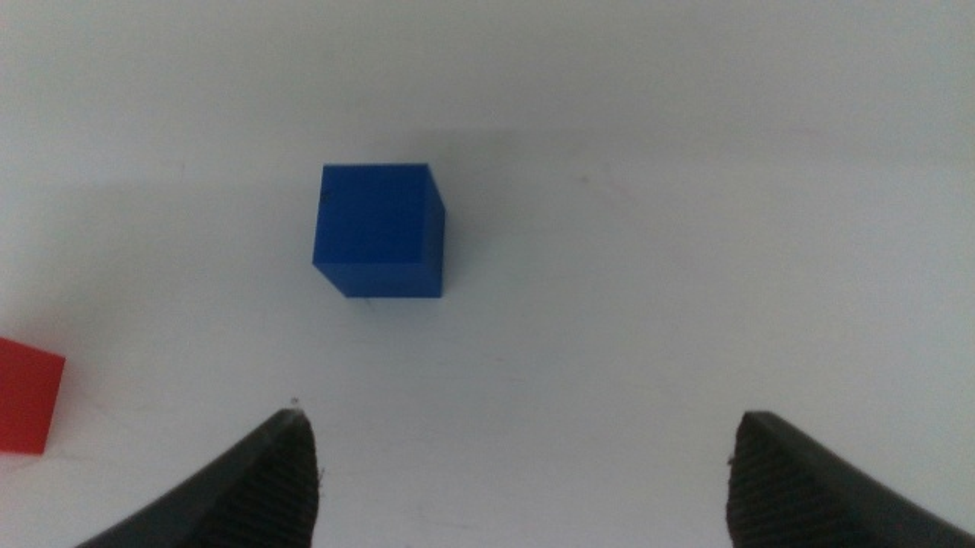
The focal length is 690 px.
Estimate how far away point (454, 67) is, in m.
0.39
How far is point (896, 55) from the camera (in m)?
0.36
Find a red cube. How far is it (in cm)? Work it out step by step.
Position in the image: (28, 396)
Edge pixels: (32, 347), (32, 454)
Size in pixels = 454 - 347 = 107 px
True size: about 5.1 cm
Depth = focal length * true size / size in pixels = 690 * 5.1 / 107 = 32.9 cm
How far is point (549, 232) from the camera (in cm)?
34.9
